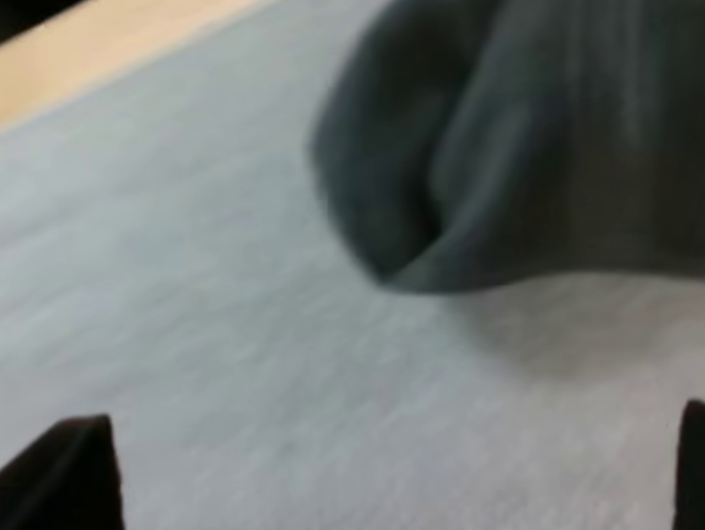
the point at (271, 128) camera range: 445 millimetres.
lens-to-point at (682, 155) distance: 323 millimetres.
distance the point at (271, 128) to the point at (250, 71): 32 millimetres.
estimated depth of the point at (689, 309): 333 millimetres.
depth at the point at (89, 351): 458 millimetres.
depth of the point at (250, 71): 461 millimetres.
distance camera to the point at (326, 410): 388 millimetres.
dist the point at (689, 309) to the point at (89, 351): 250 millimetres.
